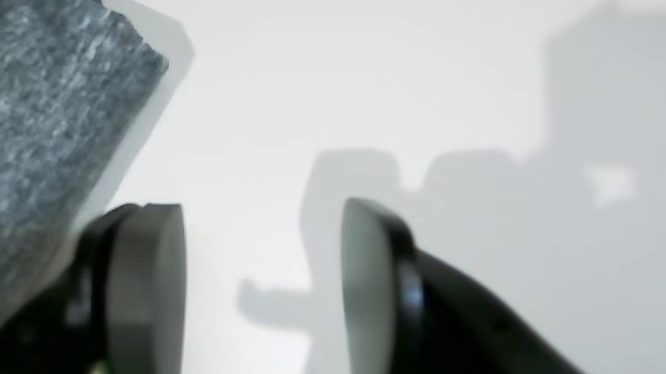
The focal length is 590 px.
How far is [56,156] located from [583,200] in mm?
160

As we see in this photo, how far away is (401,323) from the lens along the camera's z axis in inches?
3.21

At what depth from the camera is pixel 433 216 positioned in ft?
0.573

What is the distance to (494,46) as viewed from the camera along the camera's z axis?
0.178 meters

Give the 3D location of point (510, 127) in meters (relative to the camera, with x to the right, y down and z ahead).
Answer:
(0.049, -0.016, 0.174)

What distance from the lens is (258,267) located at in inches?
7.15

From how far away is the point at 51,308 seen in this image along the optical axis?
7.8cm

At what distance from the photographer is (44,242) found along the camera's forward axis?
0.188 metres

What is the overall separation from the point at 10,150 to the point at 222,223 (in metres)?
0.078

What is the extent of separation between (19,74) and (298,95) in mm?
94

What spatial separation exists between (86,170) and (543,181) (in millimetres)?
140

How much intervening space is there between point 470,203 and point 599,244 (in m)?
0.035

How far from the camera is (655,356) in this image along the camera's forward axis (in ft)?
0.527

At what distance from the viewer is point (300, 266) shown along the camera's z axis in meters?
0.180

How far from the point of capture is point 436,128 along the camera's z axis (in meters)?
0.178

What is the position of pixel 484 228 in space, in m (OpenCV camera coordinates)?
(0.042, 0.012, 0.172)

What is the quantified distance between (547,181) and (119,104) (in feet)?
0.429

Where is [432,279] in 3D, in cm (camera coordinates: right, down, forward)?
(1.4, 1.4, 8.8)
